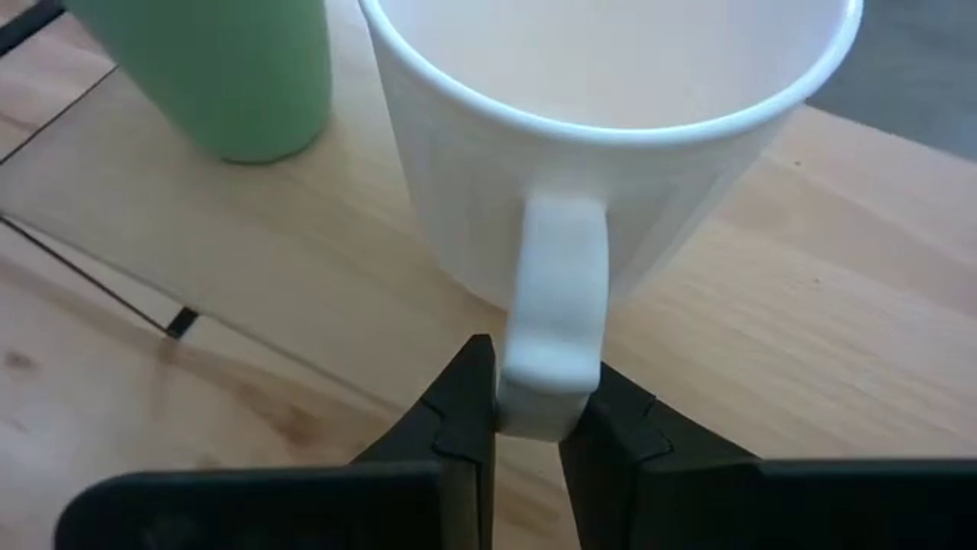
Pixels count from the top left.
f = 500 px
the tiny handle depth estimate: 0.07 metres
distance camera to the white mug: 0.13 metres
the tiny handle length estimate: 0.04 metres
